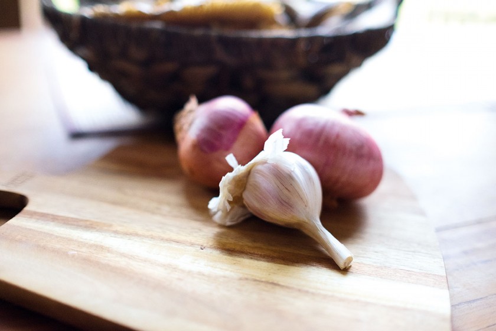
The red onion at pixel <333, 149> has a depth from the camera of 35.2 cm.
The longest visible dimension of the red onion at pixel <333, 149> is 6.7 cm.
